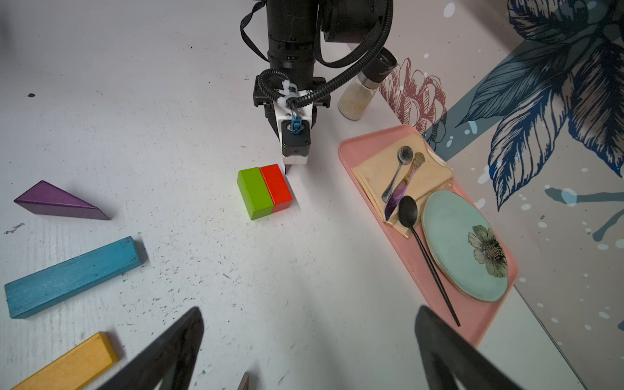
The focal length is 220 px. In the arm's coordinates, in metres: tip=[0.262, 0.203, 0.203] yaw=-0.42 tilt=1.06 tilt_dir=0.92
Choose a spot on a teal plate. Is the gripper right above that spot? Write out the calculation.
Teal plate: at (464, 247)
Going straight down, the gripper lands at: (245, 329)
Error right in the image ≈ 0.392 m
Error up in the image ≈ 0.136 m
Image right, in the arm's axes = (cos(yaw), sin(yaw)) = (cos(-0.42), sin(-0.42)) = (0.913, -0.408)
Image up, in the arm's axes = (-sin(yaw), cos(yaw)) = (0.408, 0.913)
Move = error right * image right + error up * image up = 0.392 * (0.913, -0.408) + 0.136 * (0.408, 0.913) = (0.413, -0.036) m
Target = tip + move = (0.262, 0.203) + (0.413, -0.036) = (0.675, 0.167) m
Distance to move = sqrt(0.413^2 + (-0.036)^2) = 0.415 m
Lined up (within 0.02 m)? 0.415 >= 0.02, so no
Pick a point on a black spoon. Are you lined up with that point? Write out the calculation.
Black spoon: at (408, 209)
Going straight down, the gripper lands at: (245, 329)
Error right in the image ≈ 0.258 m
Error up in the image ≈ 0.182 m
Image right, in the arm's axes = (cos(yaw), sin(yaw)) = (cos(-0.42), sin(-0.42)) = (0.913, -0.408)
Image up, in the arm's axes = (-sin(yaw), cos(yaw)) = (0.408, 0.913)
Move = error right * image right + error up * image up = 0.258 * (0.913, -0.408) + 0.182 * (0.408, 0.913) = (0.310, 0.061) m
Target = tip + move = (0.262, 0.203) + (0.310, 0.061) = (0.572, 0.264) m
Distance to move = sqrt(0.310^2 + 0.061^2) = 0.316 m
Lined up (within 0.02 m)? 0.316 >= 0.02, so no
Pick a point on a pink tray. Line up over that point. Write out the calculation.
Pink tray: at (475, 312)
Going straight down, the gripper lands at: (245, 329)
Error right in the image ≈ 0.376 m
Error up in the image ≈ 0.030 m
Image right, in the arm's axes = (cos(yaw), sin(yaw)) = (cos(-0.42), sin(-0.42)) = (0.913, -0.408)
Image up, in the arm's axes = (-sin(yaw), cos(yaw)) = (0.408, 0.913)
Move = error right * image right + error up * image up = 0.376 * (0.913, -0.408) + 0.030 * (0.408, 0.913) = (0.356, -0.126) m
Target = tip + move = (0.262, 0.203) + (0.356, -0.126) = (0.618, 0.077) m
Distance to move = sqrt(0.356^2 + (-0.126)^2) = 0.378 m
Lined up before the move (within 0.02 m)? 0.378 >= 0.02, so no
